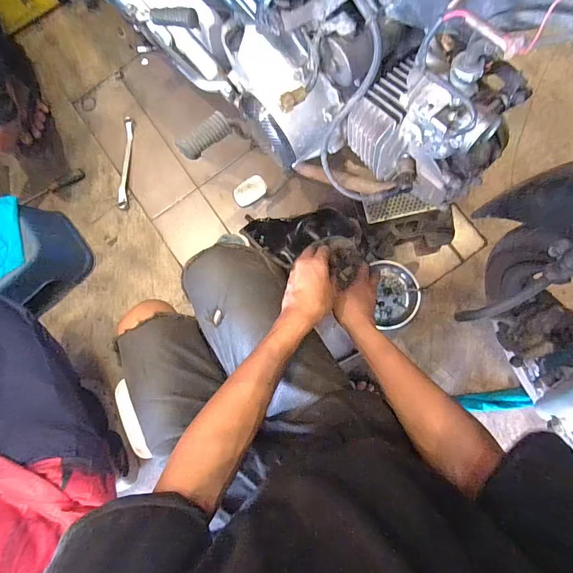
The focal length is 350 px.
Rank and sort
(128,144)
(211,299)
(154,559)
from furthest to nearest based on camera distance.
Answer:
(128,144) > (211,299) > (154,559)

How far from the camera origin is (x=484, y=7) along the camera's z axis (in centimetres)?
27.5

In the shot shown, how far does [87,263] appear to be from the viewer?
0.918 metres

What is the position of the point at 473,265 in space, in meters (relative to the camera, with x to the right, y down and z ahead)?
(0.432, -0.050, 0.819)

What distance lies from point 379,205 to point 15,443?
2.668ft

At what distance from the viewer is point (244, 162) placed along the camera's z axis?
904 mm

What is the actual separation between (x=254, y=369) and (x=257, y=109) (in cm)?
36.8

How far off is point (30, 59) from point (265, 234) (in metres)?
0.850

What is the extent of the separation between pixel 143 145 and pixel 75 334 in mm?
515

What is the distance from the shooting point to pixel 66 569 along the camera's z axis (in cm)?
27.4

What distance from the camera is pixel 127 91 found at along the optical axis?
0.954 metres

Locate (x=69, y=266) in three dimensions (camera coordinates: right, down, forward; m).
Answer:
(-0.541, -0.049, 0.884)

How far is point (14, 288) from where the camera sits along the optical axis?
77.3 cm

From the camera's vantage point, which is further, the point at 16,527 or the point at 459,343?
the point at 459,343

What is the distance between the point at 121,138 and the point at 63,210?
0.242m

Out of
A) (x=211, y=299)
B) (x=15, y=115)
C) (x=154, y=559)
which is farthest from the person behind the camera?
(x=15, y=115)

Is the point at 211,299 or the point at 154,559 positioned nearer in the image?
the point at 154,559

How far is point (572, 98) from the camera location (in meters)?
0.872

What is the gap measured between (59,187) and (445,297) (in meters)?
1.017

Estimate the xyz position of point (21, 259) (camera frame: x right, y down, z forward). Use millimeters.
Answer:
(-562, -57, 752)

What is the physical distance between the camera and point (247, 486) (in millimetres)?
439

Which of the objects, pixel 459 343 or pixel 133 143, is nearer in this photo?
pixel 459 343

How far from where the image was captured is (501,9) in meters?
0.268
